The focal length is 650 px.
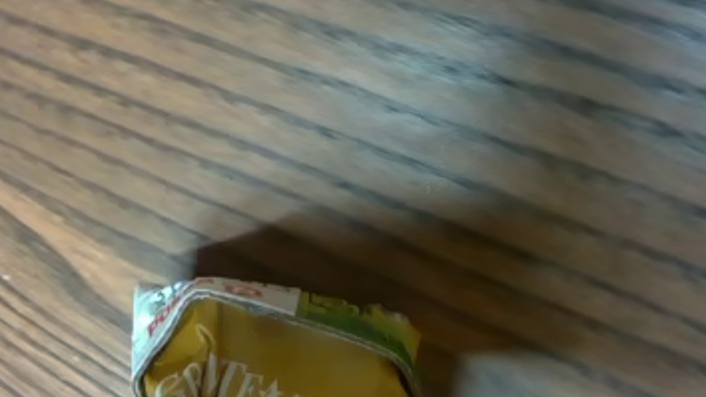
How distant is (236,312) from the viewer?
8.9 cm

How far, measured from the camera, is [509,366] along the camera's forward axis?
110 millimetres

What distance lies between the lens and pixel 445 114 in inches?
4.07

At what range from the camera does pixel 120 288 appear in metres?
0.126

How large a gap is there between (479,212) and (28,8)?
9.0 cm

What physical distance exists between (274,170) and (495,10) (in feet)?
0.143

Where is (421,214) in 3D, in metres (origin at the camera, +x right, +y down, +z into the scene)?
(0.011, 0.003, 0.108)

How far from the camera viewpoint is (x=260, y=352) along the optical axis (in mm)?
85

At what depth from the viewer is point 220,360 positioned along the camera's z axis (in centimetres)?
8.3

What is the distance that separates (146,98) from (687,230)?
0.090m

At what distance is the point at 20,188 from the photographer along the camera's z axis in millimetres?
127

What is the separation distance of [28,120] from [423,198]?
0.257ft

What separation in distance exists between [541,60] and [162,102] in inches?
2.52

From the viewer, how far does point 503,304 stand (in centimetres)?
10.8

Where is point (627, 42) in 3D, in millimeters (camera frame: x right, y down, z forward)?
(38, -22, 95)

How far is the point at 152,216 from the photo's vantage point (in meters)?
0.121

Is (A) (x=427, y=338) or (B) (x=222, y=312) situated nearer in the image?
(B) (x=222, y=312)

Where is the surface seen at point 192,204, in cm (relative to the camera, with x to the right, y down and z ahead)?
(-3.0, 0.1, 11.8)

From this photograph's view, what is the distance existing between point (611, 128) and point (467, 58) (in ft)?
0.076

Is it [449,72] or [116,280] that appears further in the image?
[116,280]

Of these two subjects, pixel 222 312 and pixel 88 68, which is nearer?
pixel 222 312
